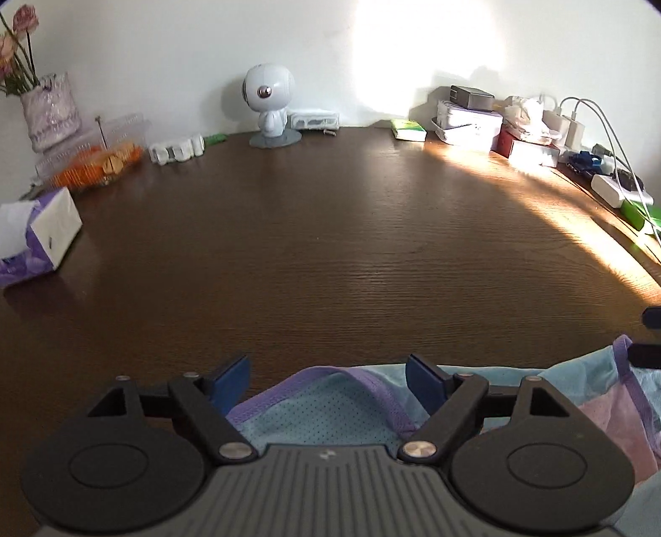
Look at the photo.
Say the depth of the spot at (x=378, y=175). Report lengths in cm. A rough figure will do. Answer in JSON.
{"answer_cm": 37}

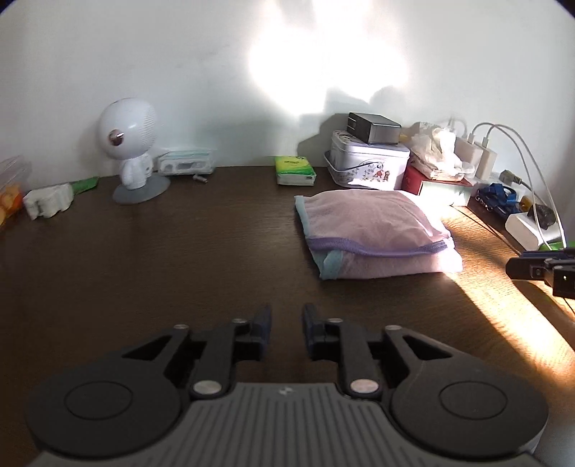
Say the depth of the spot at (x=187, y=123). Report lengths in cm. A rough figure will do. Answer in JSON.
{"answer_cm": 35}

